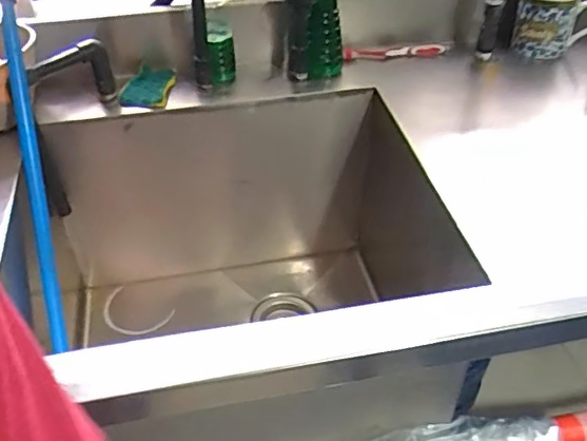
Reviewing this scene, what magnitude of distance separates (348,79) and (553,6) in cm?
31.1

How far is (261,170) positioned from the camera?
982 millimetres

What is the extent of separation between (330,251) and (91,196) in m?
0.430

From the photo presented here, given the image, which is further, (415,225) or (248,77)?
(415,225)

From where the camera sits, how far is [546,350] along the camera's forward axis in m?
1.436

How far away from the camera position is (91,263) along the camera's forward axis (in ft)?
3.464

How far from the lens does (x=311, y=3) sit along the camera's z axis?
851 millimetres

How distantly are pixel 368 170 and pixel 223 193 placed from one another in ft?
0.803

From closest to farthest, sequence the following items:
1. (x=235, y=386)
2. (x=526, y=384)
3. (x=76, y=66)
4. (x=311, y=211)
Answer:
1. (x=235, y=386)
2. (x=76, y=66)
3. (x=311, y=211)
4. (x=526, y=384)

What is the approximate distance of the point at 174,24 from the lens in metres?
0.906

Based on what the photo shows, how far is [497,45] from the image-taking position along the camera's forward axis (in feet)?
3.172

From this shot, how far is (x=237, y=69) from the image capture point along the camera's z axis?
3.162 feet

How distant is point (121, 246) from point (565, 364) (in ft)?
3.460

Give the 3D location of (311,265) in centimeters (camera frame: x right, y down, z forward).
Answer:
(3.3, 8.3, 112.1)

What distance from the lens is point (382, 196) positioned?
41.30 inches

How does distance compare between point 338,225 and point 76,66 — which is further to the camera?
point 338,225

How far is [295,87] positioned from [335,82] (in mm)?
65

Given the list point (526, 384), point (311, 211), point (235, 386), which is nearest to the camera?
point (235, 386)

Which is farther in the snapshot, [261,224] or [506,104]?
[261,224]

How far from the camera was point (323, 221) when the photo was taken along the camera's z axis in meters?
1.076

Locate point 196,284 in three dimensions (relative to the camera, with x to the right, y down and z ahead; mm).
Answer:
(-175, 115, 1086)

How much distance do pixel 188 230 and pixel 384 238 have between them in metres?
0.354

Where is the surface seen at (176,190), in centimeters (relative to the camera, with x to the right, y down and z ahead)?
(-19.5, -5.0, 100.2)
